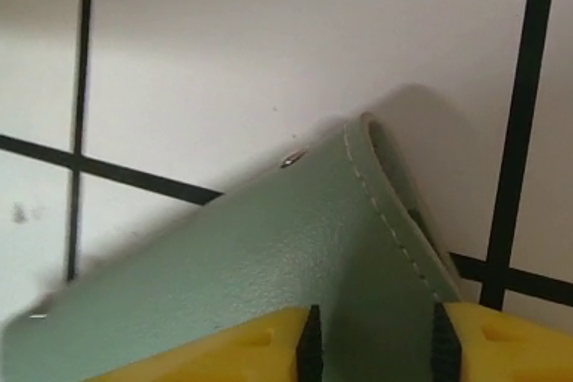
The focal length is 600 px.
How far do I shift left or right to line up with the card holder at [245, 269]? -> About 0.023 metres left, I think.
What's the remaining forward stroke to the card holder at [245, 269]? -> Still 0.013 metres.
